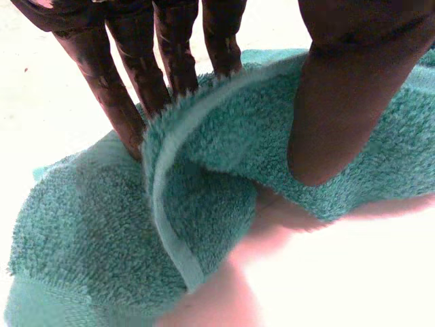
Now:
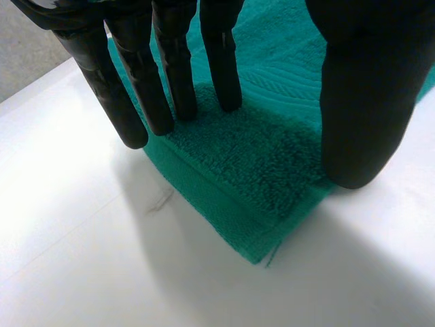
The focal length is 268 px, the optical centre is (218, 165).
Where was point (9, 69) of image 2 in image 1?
out of view
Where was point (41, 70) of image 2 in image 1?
out of view
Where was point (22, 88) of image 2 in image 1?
out of view
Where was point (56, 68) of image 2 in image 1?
out of view
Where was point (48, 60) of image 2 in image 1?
out of view
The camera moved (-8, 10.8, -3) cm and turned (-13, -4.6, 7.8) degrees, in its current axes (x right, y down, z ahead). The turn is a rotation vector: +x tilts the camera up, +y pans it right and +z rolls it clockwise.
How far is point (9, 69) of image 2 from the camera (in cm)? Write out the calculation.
Match in image 1: out of view, so can't triangulate
Depth: about 53.0 cm
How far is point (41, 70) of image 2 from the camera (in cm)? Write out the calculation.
Match in image 1: out of view, so can't triangulate
Depth: about 55.4 cm
